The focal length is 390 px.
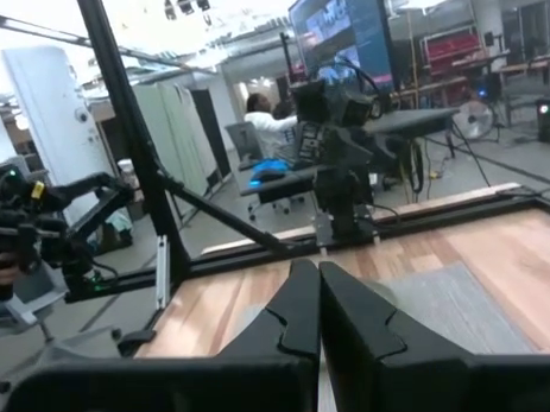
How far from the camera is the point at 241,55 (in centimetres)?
485.1

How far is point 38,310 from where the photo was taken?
1899mm

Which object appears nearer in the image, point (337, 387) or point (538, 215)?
point (337, 387)

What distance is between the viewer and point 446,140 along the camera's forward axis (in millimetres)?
4627

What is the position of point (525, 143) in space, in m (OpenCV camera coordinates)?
(2.751, -0.691, 4.155)

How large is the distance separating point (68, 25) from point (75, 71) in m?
0.482

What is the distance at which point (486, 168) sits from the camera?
11.892ft

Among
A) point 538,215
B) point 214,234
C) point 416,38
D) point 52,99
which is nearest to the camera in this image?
point 538,215

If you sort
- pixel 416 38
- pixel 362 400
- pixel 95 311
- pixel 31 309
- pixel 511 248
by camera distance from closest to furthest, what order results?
pixel 362 400 < pixel 511 248 < pixel 31 309 < pixel 95 311 < pixel 416 38

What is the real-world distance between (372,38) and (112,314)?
234.9 cm

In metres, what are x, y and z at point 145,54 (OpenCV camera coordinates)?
(-1.601, -1.883, 4.785)

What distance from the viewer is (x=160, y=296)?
0.730 m

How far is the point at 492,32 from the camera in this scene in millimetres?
4141

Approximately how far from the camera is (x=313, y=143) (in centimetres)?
57.3

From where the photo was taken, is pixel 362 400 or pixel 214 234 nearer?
pixel 362 400

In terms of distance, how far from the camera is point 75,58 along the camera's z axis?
3.776 m

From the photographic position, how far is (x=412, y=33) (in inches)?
171.05

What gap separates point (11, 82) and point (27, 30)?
2.021 feet

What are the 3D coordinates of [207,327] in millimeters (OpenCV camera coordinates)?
(-107, 193, 613)

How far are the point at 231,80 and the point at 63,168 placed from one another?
233.2 cm

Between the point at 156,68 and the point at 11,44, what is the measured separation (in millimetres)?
1598

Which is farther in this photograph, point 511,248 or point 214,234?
point 214,234

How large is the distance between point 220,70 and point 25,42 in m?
2.120
